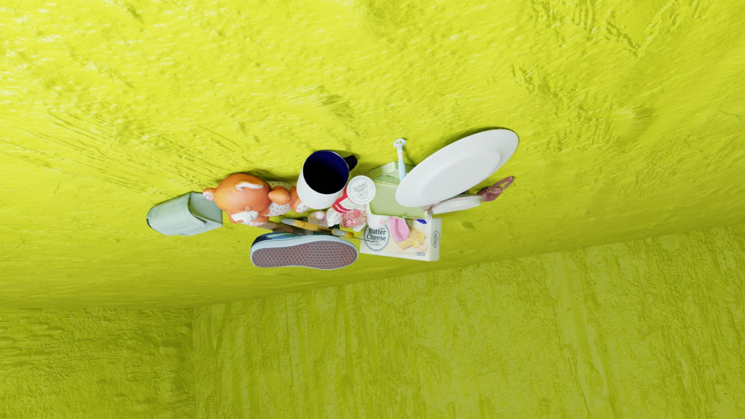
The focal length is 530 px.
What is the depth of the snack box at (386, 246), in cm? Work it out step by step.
Opposite edges: (361, 233), (440, 240)
Actual size across the view: about 19.9 cm
Apparent size = sqrt((440 - 361)^2 + (240 - 233)^2) = 79 px
Depth = focal length * actual size / apparent size = 530 * 19.9 / 79 = 133.5 cm
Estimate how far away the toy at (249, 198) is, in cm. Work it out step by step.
Opposite edges: (206, 189), (301, 212)
Actual size across the view: about 18.0 cm
Apparent size = sqrt((301 - 206)^2 + (212 - 189)^2) = 98 px
Depth = focal length * actual size / apparent size = 530 * 18.0 / 98 = 97.3 cm
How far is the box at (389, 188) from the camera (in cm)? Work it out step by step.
Opposite edges: (369, 207), (428, 207)
Actual size across the view: about 12.0 cm
Apparent size = 428 - 369 = 59 px
Depth = focal length * actual size / apparent size = 530 * 12.0 / 59 = 107.8 cm
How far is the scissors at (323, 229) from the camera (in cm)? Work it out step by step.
Opposite edges: (281, 220), (354, 237)
Actual size across the view: about 17.1 cm
Apparent size = sqrt((354 - 281)^2 + (237 - 220)^2) = 75 px
Depth = focal length * actual size / apparent size = 530 * 17.1 / 75 = 120.8 cm
